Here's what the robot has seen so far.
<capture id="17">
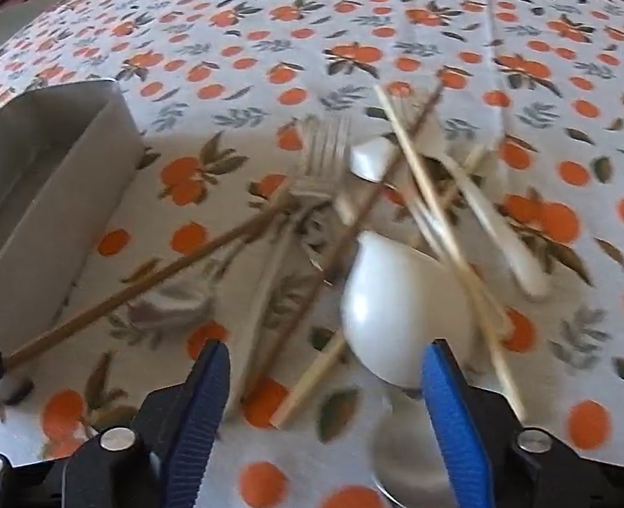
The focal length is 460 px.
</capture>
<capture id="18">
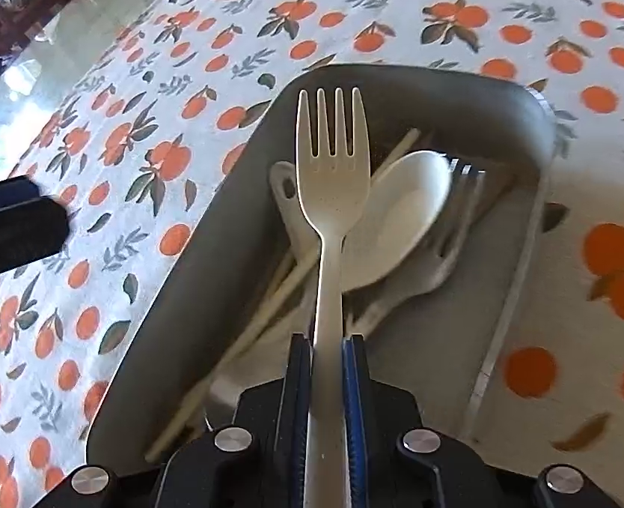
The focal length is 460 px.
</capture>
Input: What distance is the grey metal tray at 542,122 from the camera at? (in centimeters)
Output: That's 15.3 centimeters.
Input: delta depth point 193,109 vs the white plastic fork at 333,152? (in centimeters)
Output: I'd say 14.9 centimeters.
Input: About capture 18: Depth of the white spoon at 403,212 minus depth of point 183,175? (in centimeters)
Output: Approximately -10.9 centimeters.
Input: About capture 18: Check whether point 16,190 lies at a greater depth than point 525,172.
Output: No.
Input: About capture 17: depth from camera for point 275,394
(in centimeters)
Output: Maybe 18.5 centimeters.
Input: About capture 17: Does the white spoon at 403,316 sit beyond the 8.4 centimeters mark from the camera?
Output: Yes.
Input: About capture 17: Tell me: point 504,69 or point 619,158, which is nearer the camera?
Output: Point 619,158, by the look of it.
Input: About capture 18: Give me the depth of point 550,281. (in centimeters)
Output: I'd say 17.2 centimeters.
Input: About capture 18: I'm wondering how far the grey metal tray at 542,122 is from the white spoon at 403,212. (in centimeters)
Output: Approximately 6.5 centimeters.
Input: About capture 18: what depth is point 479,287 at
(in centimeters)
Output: I'd say 18.2 centimeters.
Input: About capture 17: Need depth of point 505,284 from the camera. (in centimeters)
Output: The camera is 20.1 centimeters from point 505,284.
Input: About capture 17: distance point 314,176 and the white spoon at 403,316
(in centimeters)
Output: About 11.6 centimeters apart.
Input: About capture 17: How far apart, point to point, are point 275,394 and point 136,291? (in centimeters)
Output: I get 9.1 centimeters.
